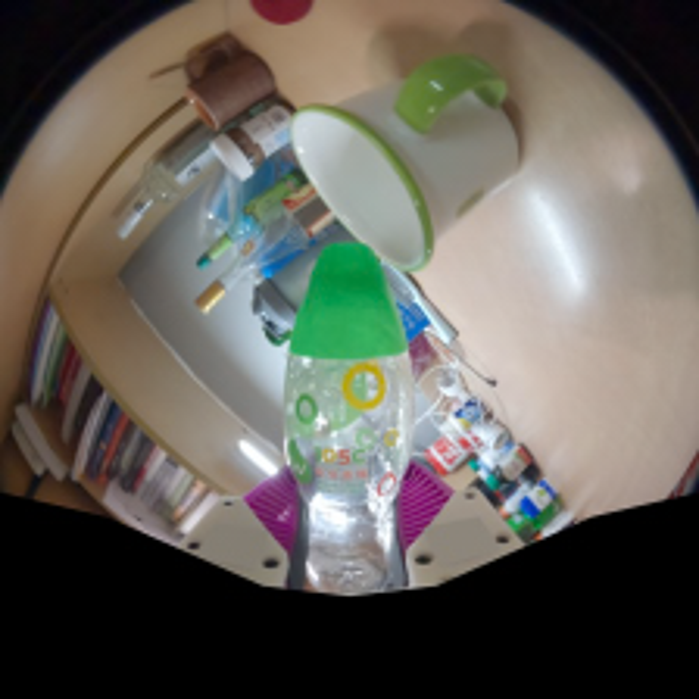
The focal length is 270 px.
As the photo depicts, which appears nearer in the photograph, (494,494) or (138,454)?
(138,454)

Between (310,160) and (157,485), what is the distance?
1.855 ft

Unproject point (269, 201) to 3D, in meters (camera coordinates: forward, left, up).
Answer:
(0.377, 0.127, 0.234)

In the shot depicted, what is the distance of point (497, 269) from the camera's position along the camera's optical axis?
0.692ft

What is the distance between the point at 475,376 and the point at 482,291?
0.845 ft

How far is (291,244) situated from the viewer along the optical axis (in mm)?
385

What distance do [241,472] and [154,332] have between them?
37.2 centimetres

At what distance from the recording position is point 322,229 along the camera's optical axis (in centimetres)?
39.1

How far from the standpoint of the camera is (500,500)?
54.7cm

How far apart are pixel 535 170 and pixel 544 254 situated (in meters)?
0.07

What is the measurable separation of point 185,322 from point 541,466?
3.061ft

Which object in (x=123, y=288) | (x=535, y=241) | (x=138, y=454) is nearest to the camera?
(x=535, y=241)

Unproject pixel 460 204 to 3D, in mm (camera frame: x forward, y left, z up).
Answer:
(93, -45, 58)

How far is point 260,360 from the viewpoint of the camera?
2.311 feet

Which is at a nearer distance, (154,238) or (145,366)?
(145,366)

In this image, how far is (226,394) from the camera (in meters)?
0.71

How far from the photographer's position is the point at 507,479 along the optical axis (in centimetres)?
45.2

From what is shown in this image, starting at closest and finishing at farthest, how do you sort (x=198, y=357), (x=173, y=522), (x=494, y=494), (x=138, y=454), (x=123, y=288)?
(x=138, y=454) < (x=173, y=522) < (x=123, y=288) < (x=494, y=494) < (x=198, y=357)

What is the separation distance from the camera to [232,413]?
0.59 metres

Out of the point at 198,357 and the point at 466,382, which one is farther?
the point at 198,357

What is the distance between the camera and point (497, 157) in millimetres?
91

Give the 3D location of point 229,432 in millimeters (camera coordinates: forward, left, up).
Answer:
(513, 252, -175)

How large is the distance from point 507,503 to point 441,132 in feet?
2.48
